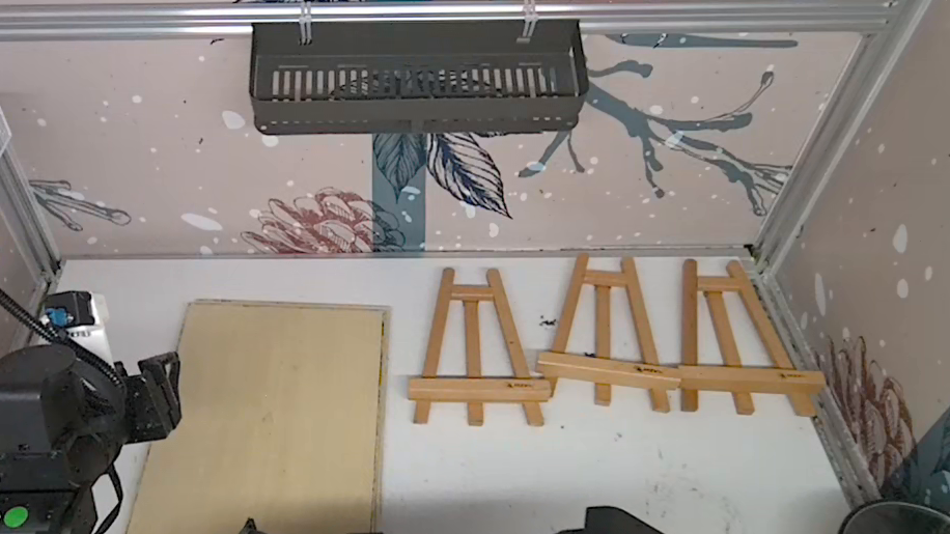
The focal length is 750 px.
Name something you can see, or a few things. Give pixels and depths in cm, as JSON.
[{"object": "black hanging basket", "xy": [303, 84], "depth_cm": 95.3}]
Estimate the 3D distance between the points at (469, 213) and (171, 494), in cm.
63.3
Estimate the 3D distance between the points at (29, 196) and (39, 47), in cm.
26.0
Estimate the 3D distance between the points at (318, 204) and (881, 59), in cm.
78.9
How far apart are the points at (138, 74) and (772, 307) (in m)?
1.027
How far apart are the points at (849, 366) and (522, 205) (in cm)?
51.7
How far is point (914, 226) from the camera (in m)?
0.925
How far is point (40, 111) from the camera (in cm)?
106.8
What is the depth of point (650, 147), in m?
1.130
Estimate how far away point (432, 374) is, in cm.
108.1
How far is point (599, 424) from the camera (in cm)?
105.2
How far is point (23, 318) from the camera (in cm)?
61.2
